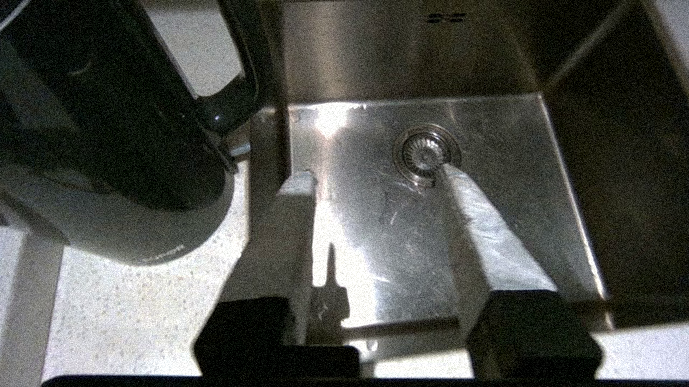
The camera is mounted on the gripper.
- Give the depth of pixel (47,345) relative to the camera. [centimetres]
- 27.0 centimetres.
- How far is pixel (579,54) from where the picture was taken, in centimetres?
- 51.6 centimetres.
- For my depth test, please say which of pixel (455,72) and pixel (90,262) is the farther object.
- Pixel (455,72).
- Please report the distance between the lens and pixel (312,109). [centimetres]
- 59.1 centimetres.
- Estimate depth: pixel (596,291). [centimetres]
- 52.5 centimetres.
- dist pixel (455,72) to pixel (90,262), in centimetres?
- 52.7 centimetres.
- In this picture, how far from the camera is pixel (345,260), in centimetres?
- 53.3 centimetres.
